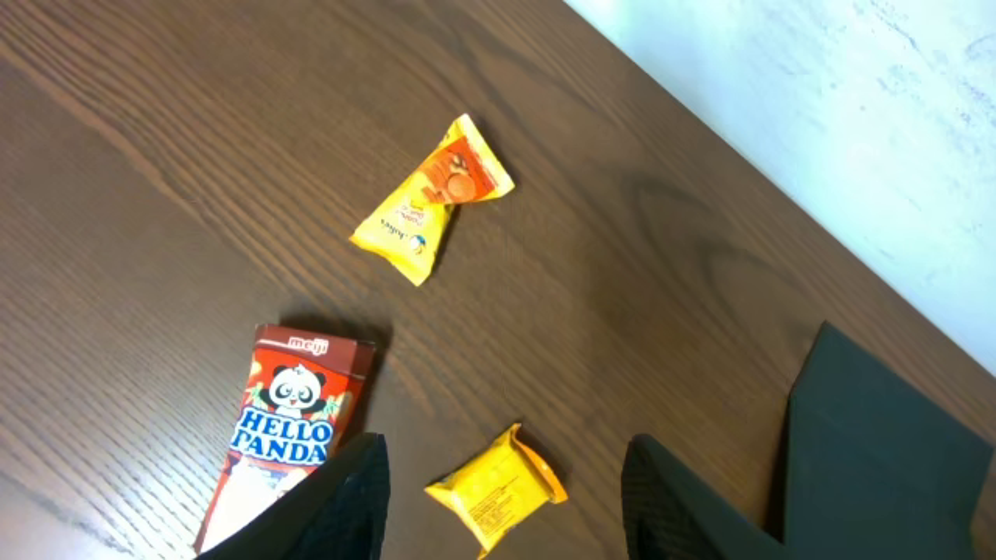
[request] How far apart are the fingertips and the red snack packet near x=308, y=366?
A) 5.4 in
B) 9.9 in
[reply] B)
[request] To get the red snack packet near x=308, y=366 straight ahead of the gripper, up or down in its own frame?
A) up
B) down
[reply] B)
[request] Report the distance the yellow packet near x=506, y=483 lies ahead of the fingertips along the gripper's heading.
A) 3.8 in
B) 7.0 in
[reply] B)
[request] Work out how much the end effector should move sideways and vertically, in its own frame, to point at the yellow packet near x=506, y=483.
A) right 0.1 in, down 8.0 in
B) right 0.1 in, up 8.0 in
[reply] A)
